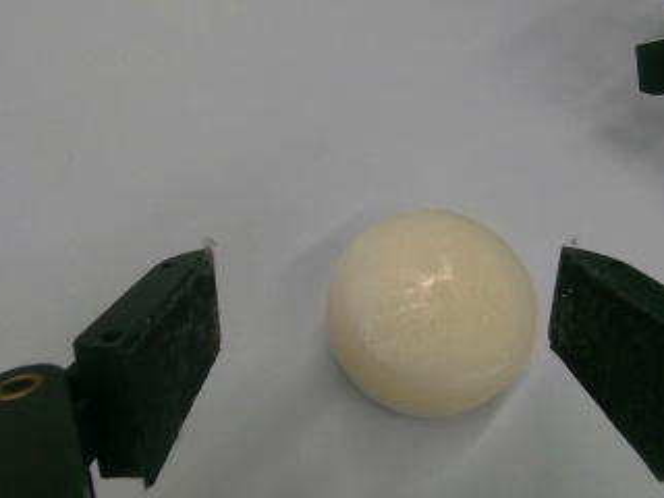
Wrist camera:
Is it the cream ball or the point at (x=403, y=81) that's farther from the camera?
The point at (x=403, y=81), it's more distant.
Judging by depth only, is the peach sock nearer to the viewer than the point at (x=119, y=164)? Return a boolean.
I don't see any peach sock in this image.
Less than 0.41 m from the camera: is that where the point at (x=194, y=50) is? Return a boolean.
true
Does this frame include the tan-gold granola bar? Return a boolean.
false
